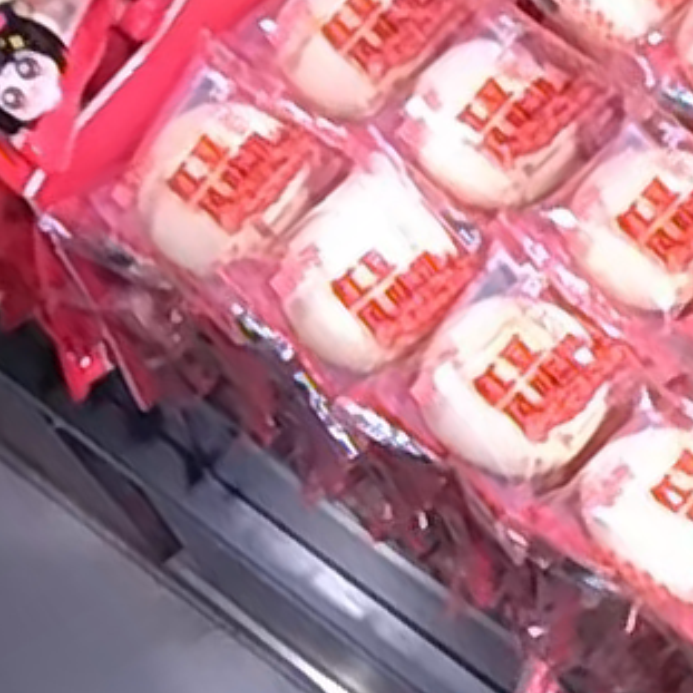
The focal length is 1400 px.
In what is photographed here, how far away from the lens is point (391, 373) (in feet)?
1.48

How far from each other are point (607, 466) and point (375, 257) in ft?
0.33

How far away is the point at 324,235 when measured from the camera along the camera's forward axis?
45.8cm

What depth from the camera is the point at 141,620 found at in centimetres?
158.4

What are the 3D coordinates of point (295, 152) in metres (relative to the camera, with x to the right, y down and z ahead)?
(-0.017, -0.065, 0.475)

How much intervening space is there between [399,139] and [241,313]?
0.09 meters

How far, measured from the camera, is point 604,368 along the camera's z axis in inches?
17.04

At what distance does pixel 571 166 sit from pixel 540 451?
122 millimetres

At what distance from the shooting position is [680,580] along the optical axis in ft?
1.35

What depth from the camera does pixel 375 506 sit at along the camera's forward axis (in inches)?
24.17

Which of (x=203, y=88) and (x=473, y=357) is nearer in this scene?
(x=473, y=357)

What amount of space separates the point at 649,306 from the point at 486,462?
0.262ft

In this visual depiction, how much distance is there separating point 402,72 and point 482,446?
0.15 m

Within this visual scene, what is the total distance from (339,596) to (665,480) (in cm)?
41.1

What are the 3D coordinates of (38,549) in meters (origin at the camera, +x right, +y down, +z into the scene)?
(-0.352, 0.233, 1.603)

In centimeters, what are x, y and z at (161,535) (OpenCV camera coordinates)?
(-19.8, 20.4, 150.2)

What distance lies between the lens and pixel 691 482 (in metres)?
0.42

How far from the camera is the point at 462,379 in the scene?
43.2 centimetres

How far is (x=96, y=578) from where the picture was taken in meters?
1.59

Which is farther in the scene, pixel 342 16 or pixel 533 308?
pixel 342 16
